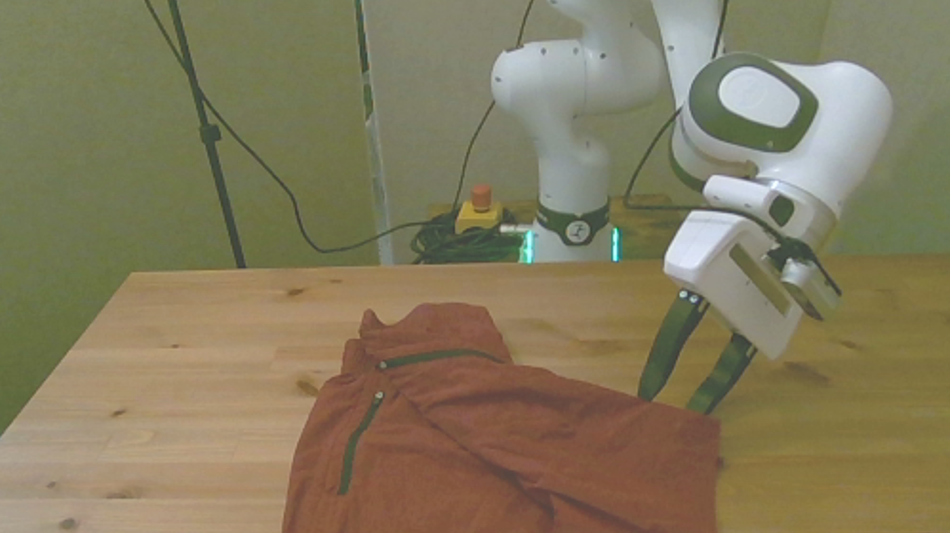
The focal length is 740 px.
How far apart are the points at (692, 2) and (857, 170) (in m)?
0.256
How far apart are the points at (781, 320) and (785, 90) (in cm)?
21.1
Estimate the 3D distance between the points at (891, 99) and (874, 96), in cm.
2.3
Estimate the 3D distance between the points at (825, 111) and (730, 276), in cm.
16.9
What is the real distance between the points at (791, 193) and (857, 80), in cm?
11.5
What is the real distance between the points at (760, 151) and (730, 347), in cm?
18.4
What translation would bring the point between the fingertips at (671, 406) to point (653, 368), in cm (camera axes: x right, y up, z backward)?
-2.4, 3.7, 3.1
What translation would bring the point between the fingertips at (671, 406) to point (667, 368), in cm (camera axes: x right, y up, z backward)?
-1.5, 3.8, 4.1
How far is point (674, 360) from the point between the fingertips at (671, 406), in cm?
6.0
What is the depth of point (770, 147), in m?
0.647
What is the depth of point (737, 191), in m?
0.621
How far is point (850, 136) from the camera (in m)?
0.638
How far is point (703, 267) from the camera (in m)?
0.607
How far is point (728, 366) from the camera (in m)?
0.704
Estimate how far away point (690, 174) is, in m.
0.768
